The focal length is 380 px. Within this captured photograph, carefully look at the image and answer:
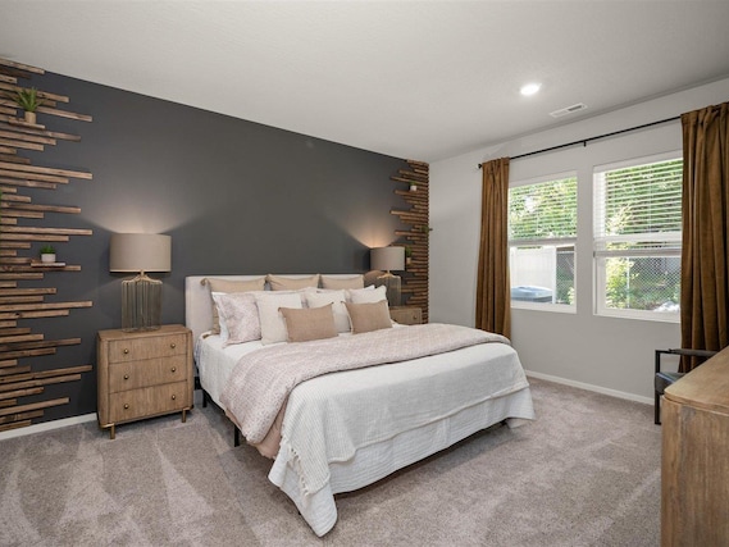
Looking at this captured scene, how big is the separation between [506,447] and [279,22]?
3.19 m

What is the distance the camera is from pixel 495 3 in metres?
2.21

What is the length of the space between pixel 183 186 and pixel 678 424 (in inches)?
147

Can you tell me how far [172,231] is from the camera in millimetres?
3412

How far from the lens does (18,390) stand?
8.82ft

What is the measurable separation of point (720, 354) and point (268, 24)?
9.86 feet

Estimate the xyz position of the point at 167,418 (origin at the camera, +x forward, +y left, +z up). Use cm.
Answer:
(306, 165, -121)

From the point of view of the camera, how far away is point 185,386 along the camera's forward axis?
300 cm

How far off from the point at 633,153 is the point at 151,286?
14.9 ft

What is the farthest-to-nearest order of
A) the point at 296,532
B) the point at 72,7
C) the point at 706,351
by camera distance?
the point at 706,351, the point at 72,7, the point at 296,532

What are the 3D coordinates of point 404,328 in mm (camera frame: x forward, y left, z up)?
(3382, -348, -493)

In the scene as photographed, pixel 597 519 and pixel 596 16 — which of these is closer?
pixel 597 519

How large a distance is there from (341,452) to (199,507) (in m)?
0.81

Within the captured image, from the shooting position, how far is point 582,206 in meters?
4.03

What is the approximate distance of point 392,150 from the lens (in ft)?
16.4

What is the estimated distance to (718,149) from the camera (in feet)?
10.2

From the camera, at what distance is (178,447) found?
257cm

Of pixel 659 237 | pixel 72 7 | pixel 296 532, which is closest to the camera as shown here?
pixel 296 532

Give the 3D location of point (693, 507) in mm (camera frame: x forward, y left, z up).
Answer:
(1054, -882, -631)

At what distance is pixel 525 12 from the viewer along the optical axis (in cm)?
228

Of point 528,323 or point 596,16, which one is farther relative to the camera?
point 528,323

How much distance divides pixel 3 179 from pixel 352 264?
3366mm
